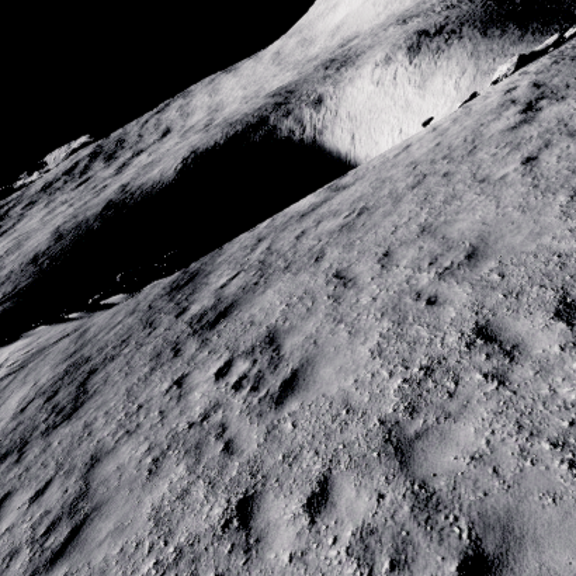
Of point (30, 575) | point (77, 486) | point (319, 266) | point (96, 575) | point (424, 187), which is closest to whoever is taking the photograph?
point (96, 575)

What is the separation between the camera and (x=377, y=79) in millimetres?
85219

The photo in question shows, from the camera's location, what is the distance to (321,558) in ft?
14.7

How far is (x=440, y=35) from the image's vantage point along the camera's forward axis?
8109cm

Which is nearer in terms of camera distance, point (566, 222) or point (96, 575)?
point (96, 575)

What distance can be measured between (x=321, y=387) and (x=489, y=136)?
9839 millimetres

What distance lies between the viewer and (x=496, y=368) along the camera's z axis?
5.78 metres

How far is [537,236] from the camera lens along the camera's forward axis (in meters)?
7.97

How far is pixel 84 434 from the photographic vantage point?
896cm

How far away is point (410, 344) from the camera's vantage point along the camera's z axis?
693cm

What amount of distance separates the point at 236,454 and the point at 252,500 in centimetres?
99

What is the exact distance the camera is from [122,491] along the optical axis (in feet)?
22.5

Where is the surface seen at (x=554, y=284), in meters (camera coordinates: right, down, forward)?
(3.84, 0.00, 6.72)

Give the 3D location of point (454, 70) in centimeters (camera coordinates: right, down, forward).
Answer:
(2518, -3239, 7429)

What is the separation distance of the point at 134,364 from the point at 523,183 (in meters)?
9.66

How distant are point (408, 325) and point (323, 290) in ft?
8.96

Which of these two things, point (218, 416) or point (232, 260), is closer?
point (218, 416)

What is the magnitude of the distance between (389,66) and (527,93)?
77142 mm

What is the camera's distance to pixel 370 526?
15.0 feet

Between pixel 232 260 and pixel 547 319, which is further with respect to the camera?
pixel 232 260

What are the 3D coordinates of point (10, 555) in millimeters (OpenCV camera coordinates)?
(-4511, 4349, 6646)

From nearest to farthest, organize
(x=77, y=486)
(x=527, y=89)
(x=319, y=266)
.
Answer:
1. (x=77, y=486)
2. (x=319, y=266)
3. (x=527, y=89)

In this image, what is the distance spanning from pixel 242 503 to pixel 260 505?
29 cm
